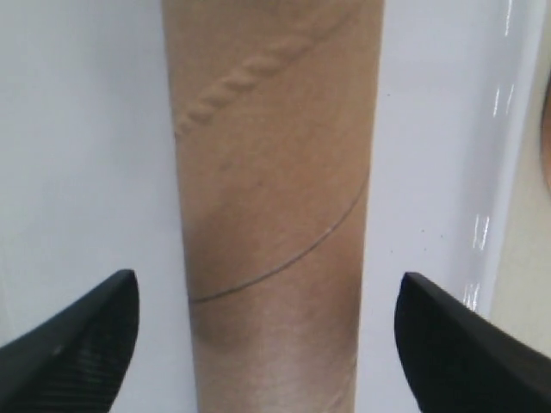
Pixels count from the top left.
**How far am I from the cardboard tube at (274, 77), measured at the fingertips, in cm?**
~6.7 centimetres

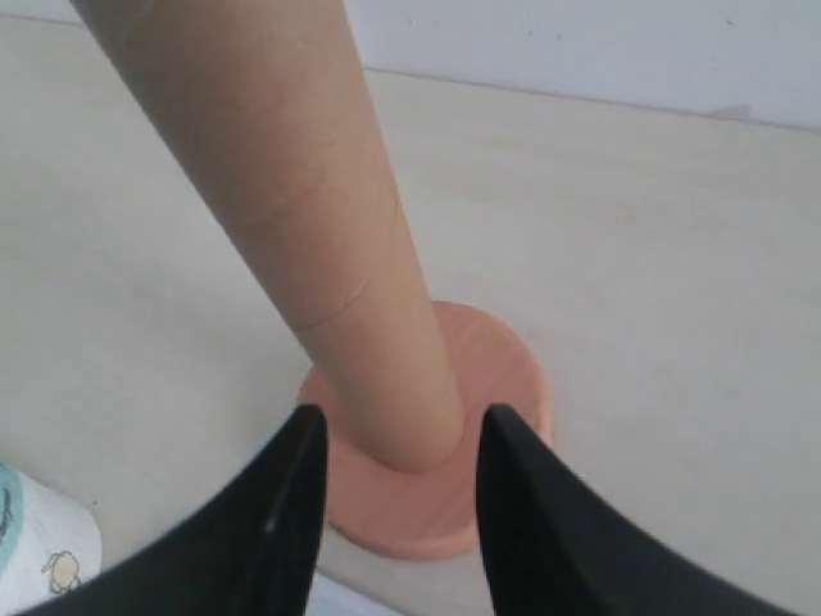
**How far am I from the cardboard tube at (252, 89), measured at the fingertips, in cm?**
~7.6 centimetres

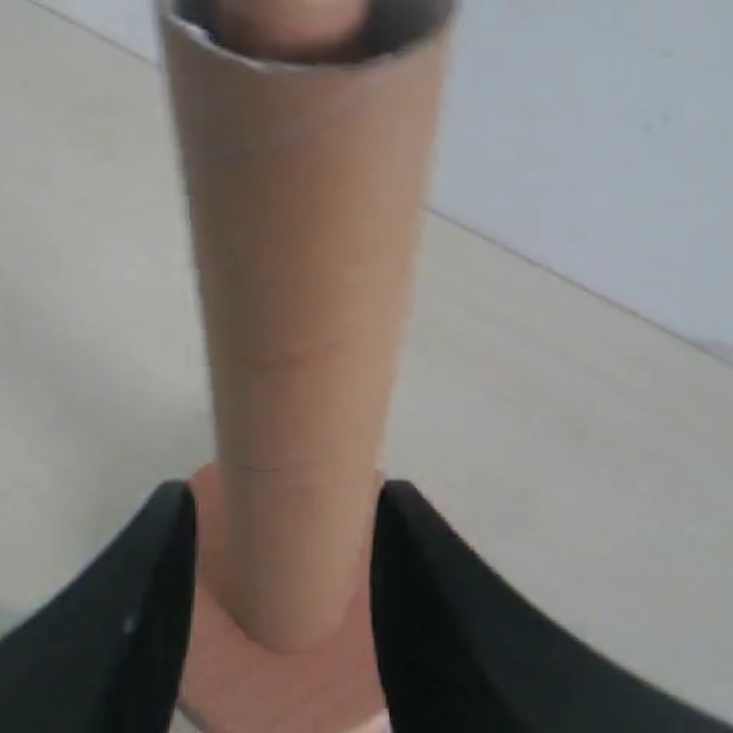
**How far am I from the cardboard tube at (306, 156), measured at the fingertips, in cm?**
~6.2 centimetres

